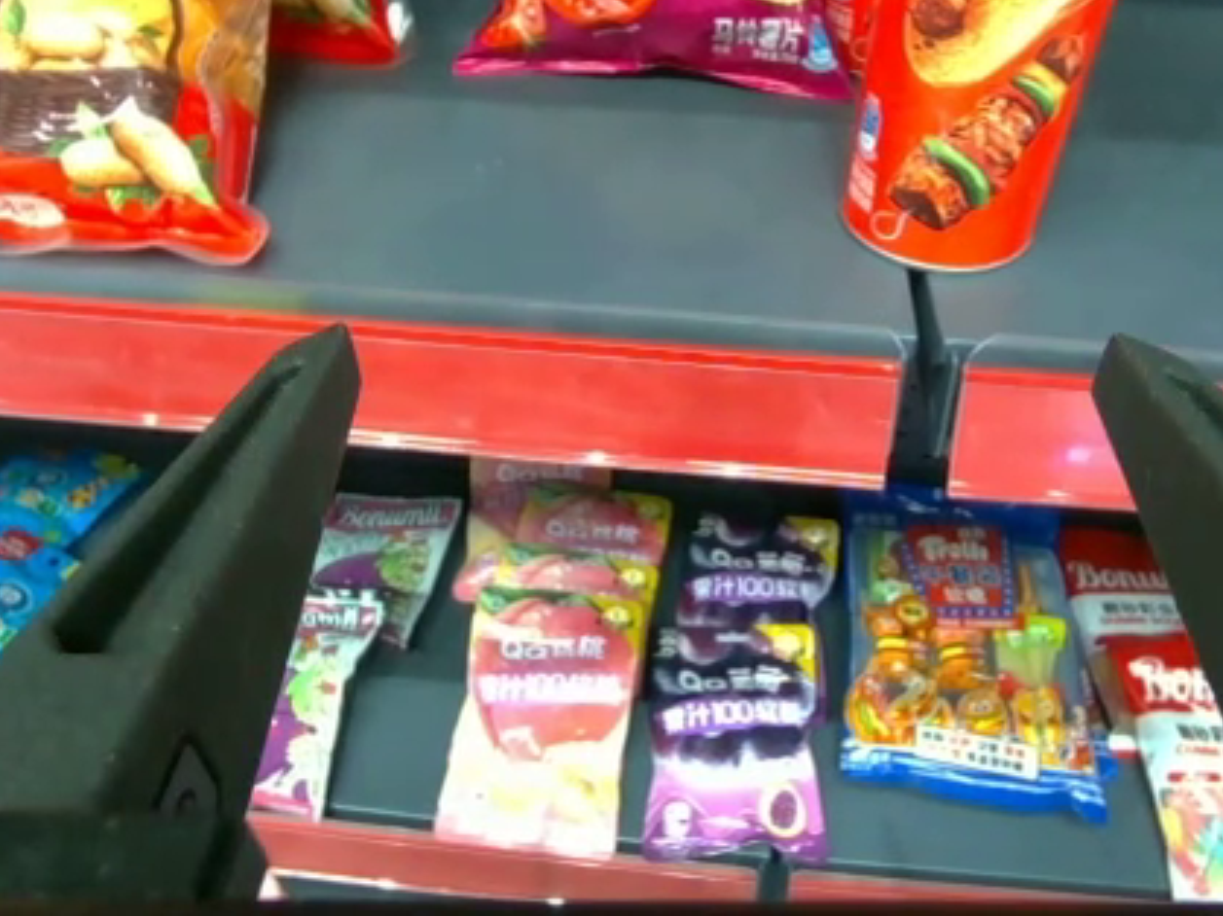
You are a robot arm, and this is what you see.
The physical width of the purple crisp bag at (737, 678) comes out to 0.098 m.
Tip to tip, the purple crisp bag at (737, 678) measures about 0.142 m.
